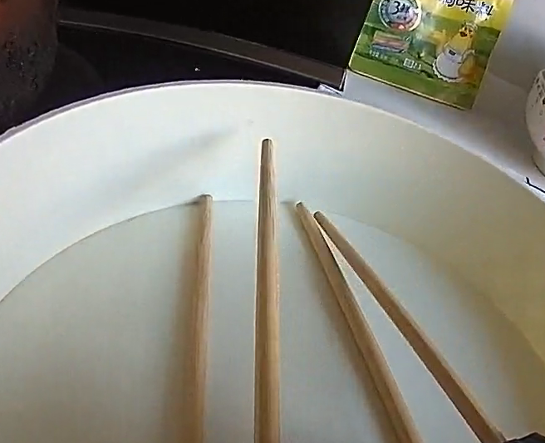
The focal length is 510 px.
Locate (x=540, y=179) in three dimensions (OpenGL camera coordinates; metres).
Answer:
(0.233, 0.047, -0.405)

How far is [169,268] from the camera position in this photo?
0.626ft

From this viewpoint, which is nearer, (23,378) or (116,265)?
(23,378)

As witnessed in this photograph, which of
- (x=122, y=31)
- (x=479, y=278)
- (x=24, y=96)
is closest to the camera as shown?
(x=24, y=96)

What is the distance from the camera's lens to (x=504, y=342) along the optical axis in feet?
0.691

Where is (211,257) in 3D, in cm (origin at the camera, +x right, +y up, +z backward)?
(-2.4, -1.4, -20.0)

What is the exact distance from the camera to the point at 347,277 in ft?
0.696

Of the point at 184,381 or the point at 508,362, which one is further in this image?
the point at 508,362

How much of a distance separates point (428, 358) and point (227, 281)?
8.4 cm

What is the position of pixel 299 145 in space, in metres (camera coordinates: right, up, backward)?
(0.011, 0.033, -0.217)

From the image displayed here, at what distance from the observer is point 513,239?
0.697ft

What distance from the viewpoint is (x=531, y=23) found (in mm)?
414

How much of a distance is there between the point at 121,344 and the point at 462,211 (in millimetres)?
156

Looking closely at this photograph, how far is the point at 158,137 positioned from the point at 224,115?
0.028 metres

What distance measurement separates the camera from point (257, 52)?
1.334 ft

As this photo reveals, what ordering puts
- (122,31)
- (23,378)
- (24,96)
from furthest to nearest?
1. (122,31)
2. (24,96)
3. (23,378)

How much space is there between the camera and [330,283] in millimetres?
206

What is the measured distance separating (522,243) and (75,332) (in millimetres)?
188

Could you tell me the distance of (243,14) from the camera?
39.4 centimetres

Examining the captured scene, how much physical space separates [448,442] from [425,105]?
0.335 metres

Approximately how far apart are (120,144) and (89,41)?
0.250 metres

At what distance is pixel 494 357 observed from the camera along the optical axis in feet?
0.665

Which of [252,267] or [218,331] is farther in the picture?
[252,267]
